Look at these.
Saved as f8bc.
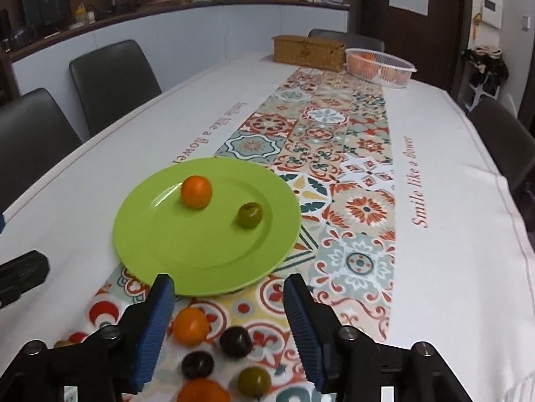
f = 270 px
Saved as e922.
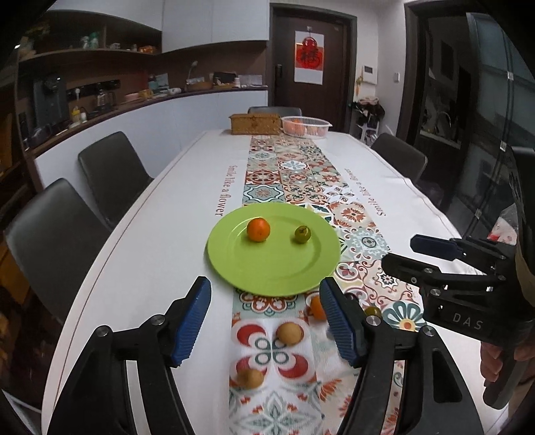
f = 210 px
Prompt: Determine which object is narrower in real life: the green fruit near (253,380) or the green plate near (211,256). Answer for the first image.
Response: The green fruit.

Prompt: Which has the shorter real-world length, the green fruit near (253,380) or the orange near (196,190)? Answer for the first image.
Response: The green fruit.

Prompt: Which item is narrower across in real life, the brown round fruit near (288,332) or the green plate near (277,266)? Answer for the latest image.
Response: The brown round fruit.

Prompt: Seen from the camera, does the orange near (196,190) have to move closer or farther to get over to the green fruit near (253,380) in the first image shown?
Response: Closer.

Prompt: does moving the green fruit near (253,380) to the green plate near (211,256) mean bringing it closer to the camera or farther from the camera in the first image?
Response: Farther.

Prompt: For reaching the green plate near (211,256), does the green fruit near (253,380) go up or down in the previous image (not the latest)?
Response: Up.

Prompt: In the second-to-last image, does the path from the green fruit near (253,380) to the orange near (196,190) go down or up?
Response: Up.

